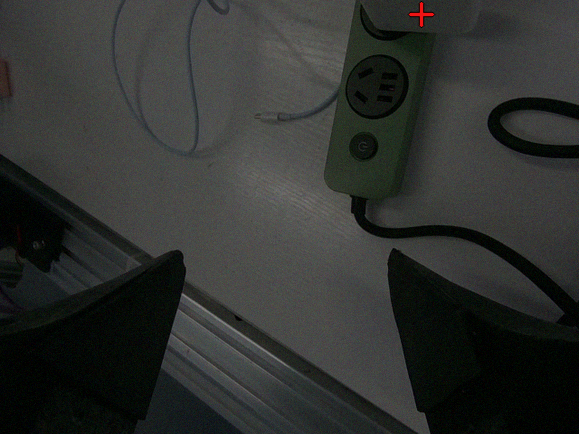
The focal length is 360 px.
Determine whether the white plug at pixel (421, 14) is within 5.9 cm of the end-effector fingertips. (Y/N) N
